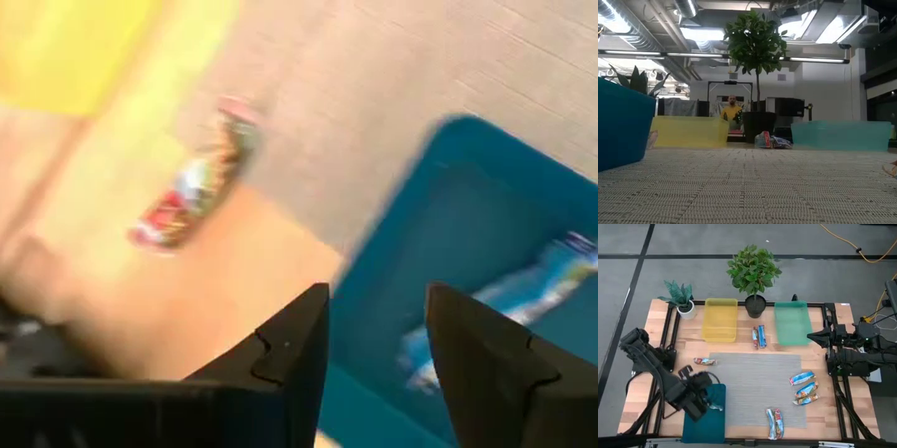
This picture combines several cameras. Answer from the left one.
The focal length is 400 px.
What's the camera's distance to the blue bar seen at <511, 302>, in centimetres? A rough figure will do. About 25 cm.
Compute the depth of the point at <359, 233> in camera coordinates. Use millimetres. 285 mm from the camera.
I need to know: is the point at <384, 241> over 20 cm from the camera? yep
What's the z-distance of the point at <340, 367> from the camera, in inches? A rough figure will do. Estimated at 11 in.
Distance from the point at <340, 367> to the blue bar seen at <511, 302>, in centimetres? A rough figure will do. I'd say 12 cm.
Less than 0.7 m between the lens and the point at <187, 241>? yep
